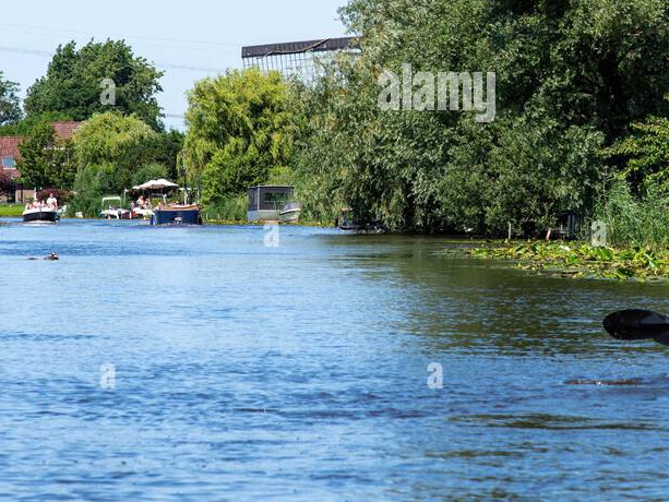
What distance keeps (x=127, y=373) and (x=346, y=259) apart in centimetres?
2846

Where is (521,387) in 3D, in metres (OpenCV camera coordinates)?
(1.96, 1.44, 16.40)

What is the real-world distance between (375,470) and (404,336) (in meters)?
10.3

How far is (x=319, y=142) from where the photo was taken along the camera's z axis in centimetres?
6690

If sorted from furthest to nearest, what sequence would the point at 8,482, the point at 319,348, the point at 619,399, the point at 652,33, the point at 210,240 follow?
the point at 210,240 → the point at 652,33 → the point at 319,348 → the point at 619,399 → the point at 8,482

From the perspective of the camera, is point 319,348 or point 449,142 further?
point 449,142

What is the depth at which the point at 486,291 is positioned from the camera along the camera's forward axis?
3081cm

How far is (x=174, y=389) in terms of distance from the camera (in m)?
16.9

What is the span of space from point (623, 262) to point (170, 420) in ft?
74.3

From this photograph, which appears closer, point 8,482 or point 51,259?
point 8,482

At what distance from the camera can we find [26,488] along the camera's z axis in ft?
37.4

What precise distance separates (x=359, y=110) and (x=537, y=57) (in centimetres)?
1645

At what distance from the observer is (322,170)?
67.3 m

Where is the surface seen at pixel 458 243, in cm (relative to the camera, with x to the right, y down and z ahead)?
(447, -25, 5600)

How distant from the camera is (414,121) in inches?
2159

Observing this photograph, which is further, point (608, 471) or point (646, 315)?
point (646, 315)

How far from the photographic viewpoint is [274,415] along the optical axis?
14912 mm

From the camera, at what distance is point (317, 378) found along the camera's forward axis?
1766 cm

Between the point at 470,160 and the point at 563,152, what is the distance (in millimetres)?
4618

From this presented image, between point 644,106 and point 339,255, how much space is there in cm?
1077

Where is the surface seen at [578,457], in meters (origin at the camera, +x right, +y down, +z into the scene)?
(1.93, 1.63, 12.31)

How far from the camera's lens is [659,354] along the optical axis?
64.1 feet

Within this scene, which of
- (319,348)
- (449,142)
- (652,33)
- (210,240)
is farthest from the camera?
(210,240)
